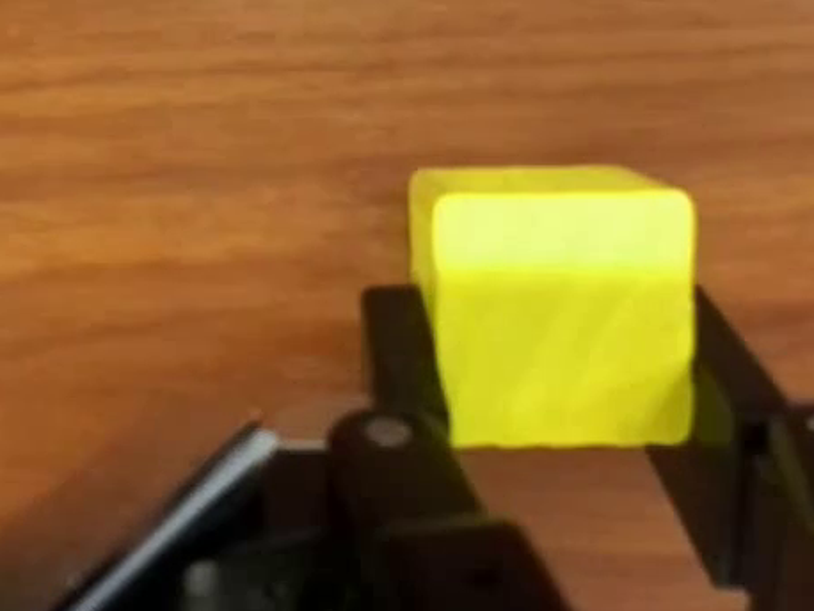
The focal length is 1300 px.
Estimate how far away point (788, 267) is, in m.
0.193
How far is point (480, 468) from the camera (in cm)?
20.3
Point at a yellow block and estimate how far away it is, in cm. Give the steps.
Location: (550, 247)
Edges: (427, 307), (692, 307)
Size in pixels = 692 - 427 = 265 px
True size ≈ 3.1 cm
Depth = focal length × true size / size in pixels = 1300 × 3.1 / 265 = 15.2 cm
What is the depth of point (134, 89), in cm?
19.9
